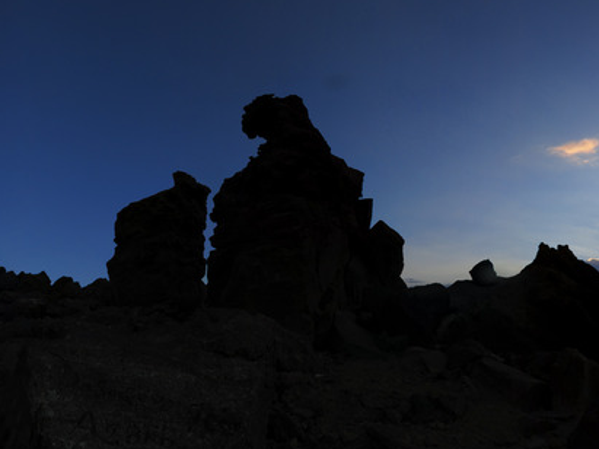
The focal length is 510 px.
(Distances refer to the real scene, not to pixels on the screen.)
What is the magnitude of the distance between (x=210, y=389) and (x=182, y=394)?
430 millimetres

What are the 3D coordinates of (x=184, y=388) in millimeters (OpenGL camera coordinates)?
(-1549, -2173, -6530)

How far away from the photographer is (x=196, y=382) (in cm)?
678

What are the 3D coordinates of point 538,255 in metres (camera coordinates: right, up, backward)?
(7.85, -1.05, -18.08)

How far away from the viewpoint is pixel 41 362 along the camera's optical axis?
5750mm

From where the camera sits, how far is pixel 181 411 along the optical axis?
19.7 ft

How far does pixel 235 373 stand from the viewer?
7.36 metres

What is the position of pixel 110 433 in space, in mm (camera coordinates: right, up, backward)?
(-2032, -2229, -5143)

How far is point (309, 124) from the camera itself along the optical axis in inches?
702

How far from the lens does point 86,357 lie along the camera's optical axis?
6.55 meters

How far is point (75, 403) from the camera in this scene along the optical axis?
17.4 ft

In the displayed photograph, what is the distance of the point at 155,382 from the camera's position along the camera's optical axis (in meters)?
6.45

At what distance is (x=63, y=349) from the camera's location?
263 inches

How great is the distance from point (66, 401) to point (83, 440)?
0.67m
